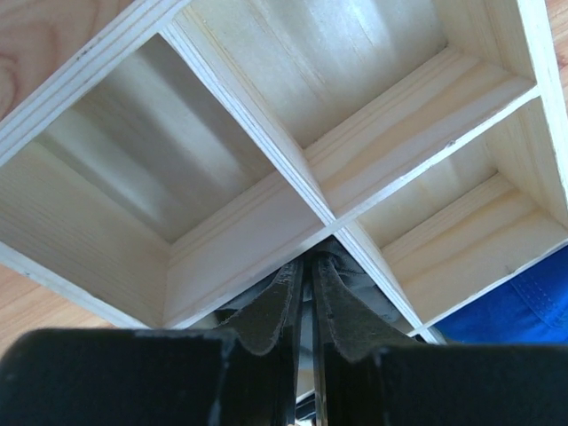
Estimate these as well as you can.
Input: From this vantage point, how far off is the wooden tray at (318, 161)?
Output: 0.151 metres
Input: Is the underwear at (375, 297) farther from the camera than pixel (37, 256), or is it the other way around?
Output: The underwear at (375, 297)
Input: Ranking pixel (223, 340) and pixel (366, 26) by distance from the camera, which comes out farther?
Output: Pixel (366, 26)
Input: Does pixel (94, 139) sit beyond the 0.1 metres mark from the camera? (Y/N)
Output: Y
